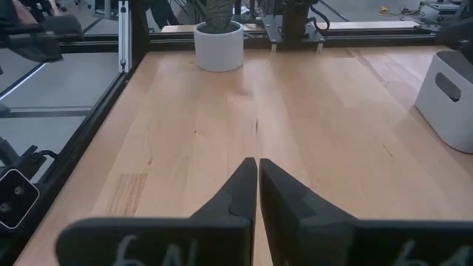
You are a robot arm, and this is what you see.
Tell me how far into the scene the white pot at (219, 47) sits, measured from the camera.
(A) 46 cm
(B) 89 cm
A
Tell me how far into the scene the potted plant sits, measured from the camera.
(A) 25 cm
(B) 47 cm
B
Relative to the hand, does the white pot fall on the left or right?
(A) right
(B) left
B
